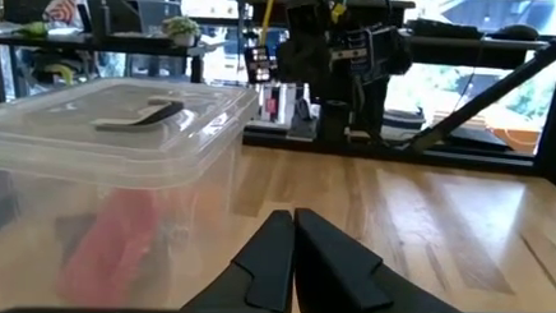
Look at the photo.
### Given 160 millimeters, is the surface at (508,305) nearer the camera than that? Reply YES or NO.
NO

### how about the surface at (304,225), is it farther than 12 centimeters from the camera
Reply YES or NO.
NO

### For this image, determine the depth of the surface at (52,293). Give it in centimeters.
31.5 centimeters

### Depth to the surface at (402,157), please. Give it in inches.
28.6 inches

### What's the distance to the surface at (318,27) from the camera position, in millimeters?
586 millimeters

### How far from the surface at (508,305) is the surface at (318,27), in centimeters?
40.3 centimeters

